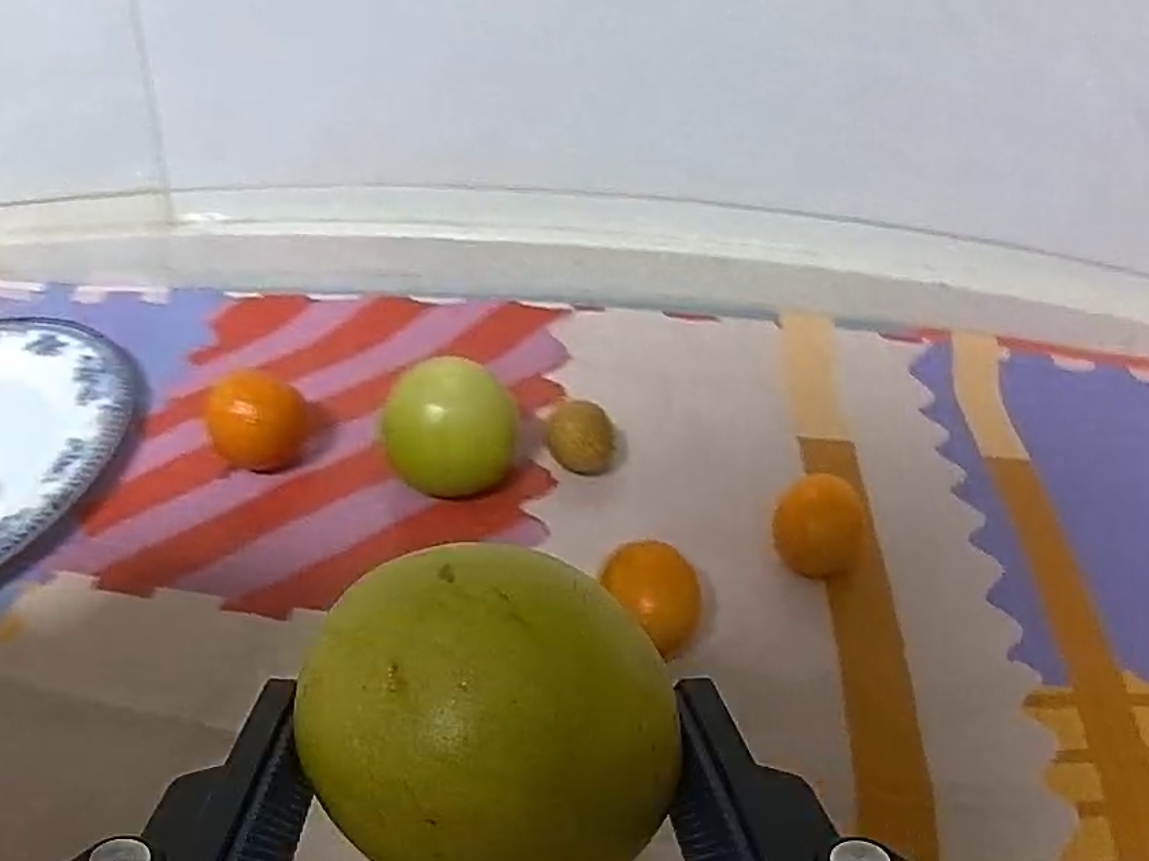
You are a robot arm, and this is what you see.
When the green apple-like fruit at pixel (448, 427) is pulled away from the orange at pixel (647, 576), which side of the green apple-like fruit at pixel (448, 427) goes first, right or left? left
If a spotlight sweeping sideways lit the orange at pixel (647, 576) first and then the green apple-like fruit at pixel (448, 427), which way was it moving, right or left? left
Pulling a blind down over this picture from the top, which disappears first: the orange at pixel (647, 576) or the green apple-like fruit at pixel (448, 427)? the green apple-like fruit
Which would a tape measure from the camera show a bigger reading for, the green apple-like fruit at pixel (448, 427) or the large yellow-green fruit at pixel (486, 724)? the green apple-like fruit
